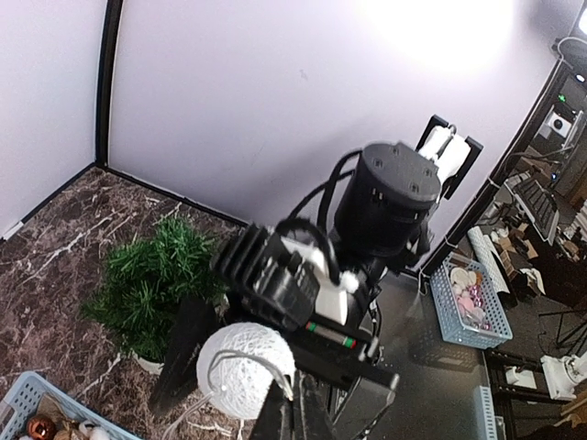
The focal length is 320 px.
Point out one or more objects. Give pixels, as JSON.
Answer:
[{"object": "string", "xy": [277, 373]}]

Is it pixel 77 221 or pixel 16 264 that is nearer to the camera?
pixel 16 264

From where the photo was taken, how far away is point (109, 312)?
310mm

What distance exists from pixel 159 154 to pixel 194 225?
0.247 m

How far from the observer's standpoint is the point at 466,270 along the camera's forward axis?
2.826ft

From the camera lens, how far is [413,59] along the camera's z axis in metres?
0.551

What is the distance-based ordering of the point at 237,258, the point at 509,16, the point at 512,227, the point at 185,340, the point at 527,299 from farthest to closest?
the point at 512,227, the point at 527,299, the point at 509,16, the point at 185,340, the point at 237,258

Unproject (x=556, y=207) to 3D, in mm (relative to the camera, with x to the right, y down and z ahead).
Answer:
(851, -43, 732)

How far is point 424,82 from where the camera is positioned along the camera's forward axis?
0.572 metres

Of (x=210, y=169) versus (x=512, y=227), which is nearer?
(x=210, y=169)

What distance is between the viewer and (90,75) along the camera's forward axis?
0.639 meters

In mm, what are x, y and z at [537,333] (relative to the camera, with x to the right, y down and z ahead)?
(2228, 988, 2030)

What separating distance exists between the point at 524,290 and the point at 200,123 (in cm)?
309.3

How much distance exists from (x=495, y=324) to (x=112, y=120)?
1.233 m

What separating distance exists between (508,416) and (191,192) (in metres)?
1.064

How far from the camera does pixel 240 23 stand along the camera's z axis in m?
0.577

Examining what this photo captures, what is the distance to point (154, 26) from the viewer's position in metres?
0.604

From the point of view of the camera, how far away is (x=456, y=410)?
21.50 inches
